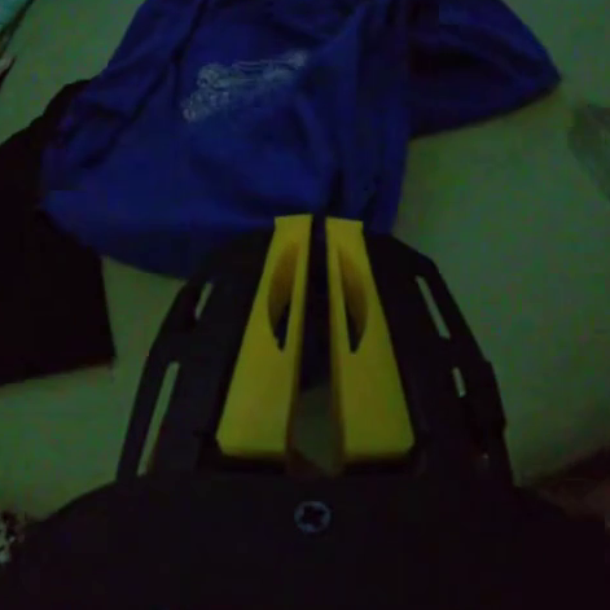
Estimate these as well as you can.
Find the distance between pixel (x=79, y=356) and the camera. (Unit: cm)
Approx. 45.1 centimeters
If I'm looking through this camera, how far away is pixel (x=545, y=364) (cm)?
Approx. 29.9 centimeters
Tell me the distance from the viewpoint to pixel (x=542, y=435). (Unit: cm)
Approx. 29.1 centimeters
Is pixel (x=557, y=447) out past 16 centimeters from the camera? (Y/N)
Y
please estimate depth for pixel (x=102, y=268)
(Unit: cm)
Approx. 46.4 centimeters
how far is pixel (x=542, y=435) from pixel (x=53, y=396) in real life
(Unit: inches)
Approx. 24.4 inches
